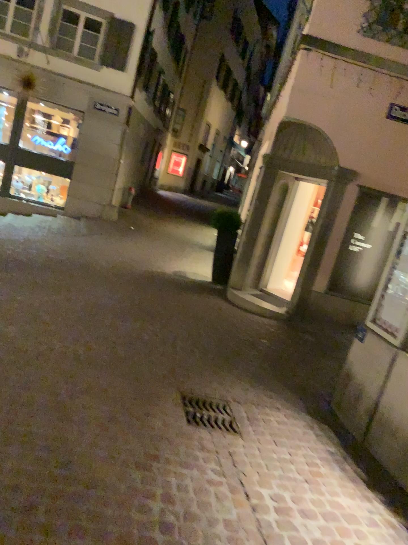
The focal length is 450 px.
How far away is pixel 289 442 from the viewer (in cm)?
305

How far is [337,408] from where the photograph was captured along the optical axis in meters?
3.71

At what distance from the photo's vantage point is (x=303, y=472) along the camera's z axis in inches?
106

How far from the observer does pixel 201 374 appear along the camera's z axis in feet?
12.8

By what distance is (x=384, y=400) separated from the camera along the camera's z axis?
10.5 ft

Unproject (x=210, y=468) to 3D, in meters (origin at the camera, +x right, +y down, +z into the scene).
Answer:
(0.04, 1.11, 2.48)

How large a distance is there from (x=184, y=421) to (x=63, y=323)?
1.82 meters

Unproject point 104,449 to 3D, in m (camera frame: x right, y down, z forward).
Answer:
(-0.52, 0.95, 2.37)

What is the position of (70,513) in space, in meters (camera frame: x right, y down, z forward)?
(-0.54, 1.00, 1.84)

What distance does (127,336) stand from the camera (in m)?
4.34

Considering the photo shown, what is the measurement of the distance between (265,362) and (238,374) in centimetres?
56

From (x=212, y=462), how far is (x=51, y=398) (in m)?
1.05

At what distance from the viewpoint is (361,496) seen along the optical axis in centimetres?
259

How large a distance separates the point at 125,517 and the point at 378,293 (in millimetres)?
2592

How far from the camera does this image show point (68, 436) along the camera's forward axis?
7.86 ft

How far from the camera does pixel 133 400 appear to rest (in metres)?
3.06
